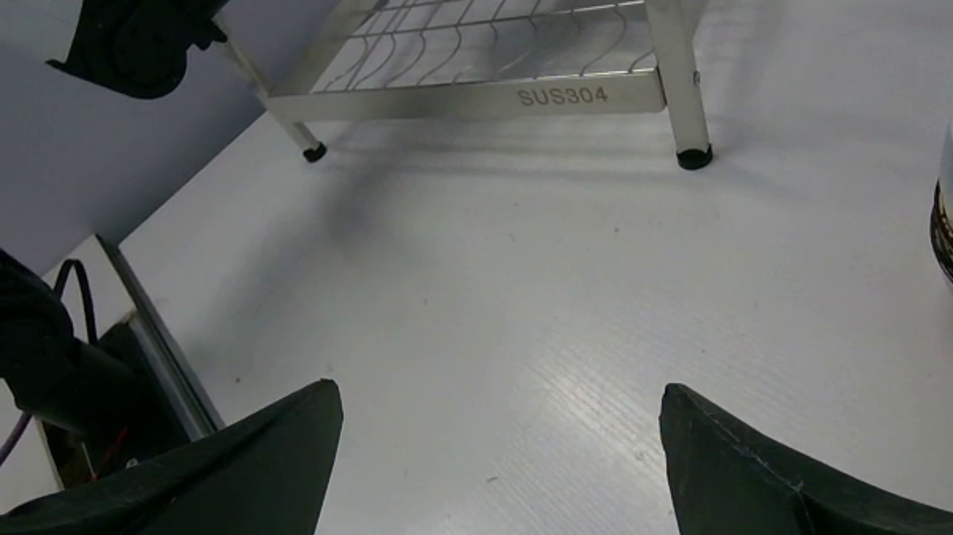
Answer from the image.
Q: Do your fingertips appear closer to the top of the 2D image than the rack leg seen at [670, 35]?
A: No
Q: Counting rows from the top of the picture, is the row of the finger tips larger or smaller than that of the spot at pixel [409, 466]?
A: Smaller
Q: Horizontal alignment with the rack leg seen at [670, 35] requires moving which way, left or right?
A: Right
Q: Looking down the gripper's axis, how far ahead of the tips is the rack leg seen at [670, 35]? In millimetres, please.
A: 263 mm
